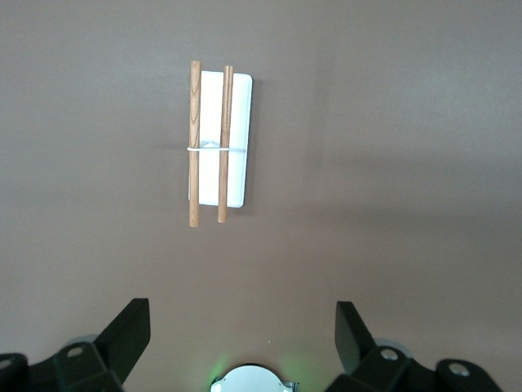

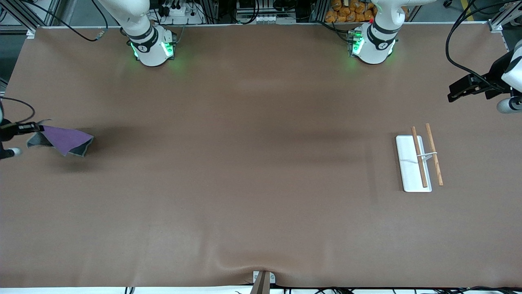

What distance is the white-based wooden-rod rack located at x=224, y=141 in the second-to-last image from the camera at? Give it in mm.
Roughly 481 mm.
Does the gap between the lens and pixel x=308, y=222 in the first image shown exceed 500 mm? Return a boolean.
true
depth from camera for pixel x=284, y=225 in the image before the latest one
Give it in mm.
That's 616 mm.
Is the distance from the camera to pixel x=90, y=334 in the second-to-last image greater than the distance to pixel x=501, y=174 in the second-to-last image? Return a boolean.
true
